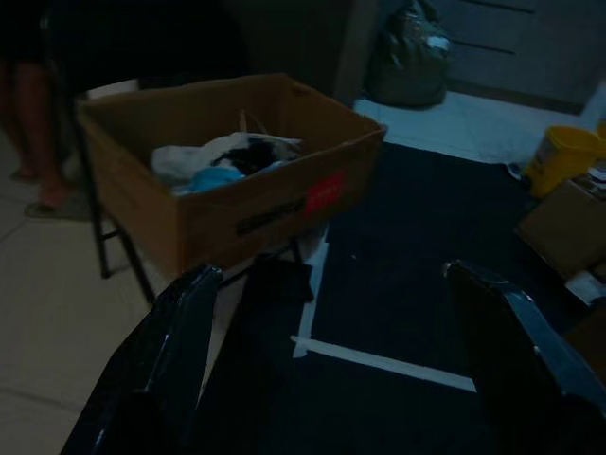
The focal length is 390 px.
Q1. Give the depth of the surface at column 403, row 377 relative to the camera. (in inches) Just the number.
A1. 37.2

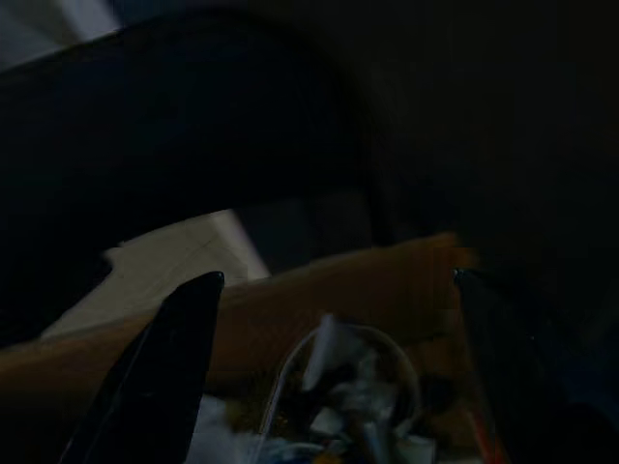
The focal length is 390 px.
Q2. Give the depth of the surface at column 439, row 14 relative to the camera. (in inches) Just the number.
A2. 10.5

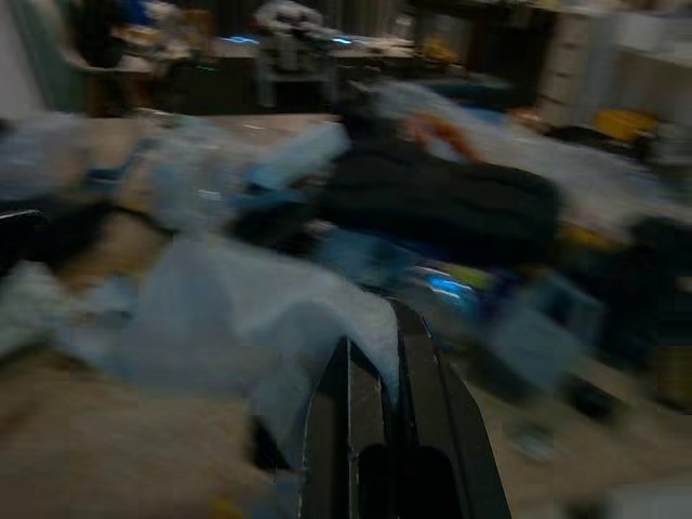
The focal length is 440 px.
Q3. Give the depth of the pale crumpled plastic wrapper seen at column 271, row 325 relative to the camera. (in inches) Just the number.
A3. 3.9

